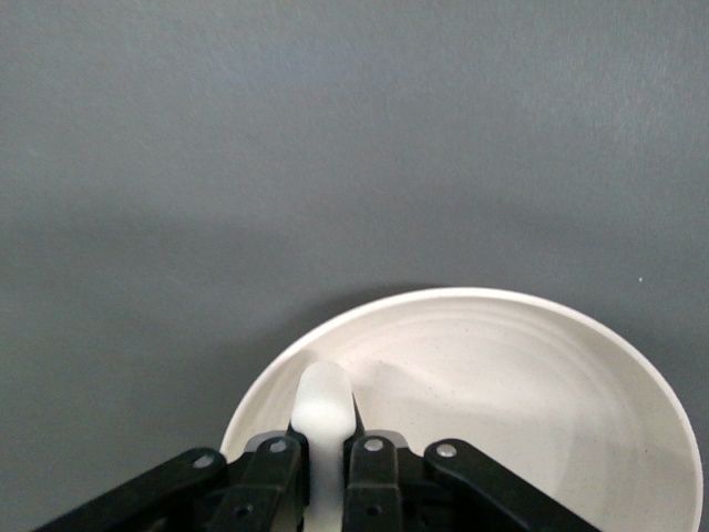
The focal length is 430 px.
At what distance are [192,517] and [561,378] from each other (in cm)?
14.5

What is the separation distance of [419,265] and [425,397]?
2.24 inches

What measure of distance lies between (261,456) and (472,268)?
0.11 m

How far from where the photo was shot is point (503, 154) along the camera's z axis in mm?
169

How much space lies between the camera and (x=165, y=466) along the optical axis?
11.0 centimetres

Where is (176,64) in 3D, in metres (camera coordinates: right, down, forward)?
(-0.072, -0.082, 0.169)

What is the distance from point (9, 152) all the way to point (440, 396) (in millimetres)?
211

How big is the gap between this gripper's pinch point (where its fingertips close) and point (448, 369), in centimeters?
5.5

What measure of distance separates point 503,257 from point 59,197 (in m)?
0.19

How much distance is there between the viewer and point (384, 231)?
0.587 feet

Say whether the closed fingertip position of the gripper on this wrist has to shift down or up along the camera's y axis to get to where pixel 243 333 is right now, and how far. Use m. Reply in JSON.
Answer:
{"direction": "up", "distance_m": 0.034}

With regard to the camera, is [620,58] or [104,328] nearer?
[620,58]

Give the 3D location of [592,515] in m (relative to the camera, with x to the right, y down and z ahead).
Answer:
(0.102, 0.107, 0.185)

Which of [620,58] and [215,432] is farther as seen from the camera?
[215,432]

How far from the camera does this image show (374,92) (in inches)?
6.60

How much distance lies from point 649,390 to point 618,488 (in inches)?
1.90

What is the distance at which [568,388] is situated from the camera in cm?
17.8

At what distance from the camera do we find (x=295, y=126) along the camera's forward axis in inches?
6.79

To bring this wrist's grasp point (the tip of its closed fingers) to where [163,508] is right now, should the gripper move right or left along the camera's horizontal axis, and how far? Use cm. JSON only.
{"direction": "left", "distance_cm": 3.4}

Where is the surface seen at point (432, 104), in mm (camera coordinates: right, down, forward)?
(29, -65, 167)

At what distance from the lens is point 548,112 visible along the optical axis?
16.5 centimetres

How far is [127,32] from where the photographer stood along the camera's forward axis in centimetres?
16.7

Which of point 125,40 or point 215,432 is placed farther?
point 215,432

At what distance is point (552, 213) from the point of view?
173mm

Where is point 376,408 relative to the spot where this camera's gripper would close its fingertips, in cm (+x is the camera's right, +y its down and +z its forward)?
(1.8, -0.3, 2.1)
